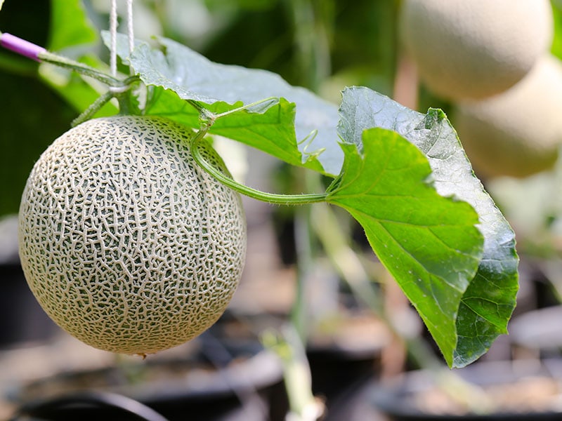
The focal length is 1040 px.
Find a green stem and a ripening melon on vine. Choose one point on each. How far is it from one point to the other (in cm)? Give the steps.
Green stem: at (243, 187), depth ≈ 60.2 cm
Ripening melon on vine: at (131, 236), depth ≈ 59.8 cm
Gap across the image ≈ 7.1 cm
Depth gap = 60.2 − 59.8 = 0.4 cm
Total distance = √(gap across the image² + depth gap²) = √(7.1² + 0.4²) = 7.1 cm
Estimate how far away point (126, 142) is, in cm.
61.5
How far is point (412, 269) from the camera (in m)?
0.600
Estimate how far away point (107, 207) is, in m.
0.599
